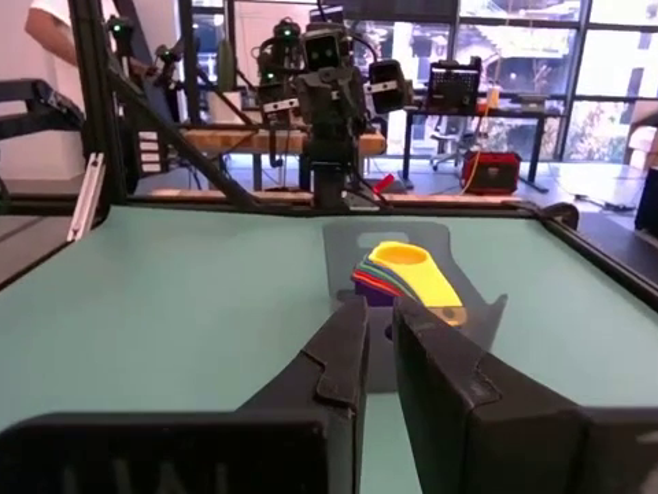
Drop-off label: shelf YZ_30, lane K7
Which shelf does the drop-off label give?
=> Shelf YZ_30
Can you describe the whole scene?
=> A black gripper points across a pale green tabletop toward a grey board with a yellow item and some colourful layered pieces on it. Behind the table are robotic equipment, a wooden-topped table, a dark desk and a red case. Large windows line the back of the room, and part of a person shows at the upper left.
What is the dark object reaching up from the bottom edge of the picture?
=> A black two-fingered gripper
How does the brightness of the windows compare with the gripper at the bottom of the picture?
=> The windows are very bright and partly washed out, while the gripper is dark.
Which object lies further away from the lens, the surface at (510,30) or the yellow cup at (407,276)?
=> The surface at (510,30).
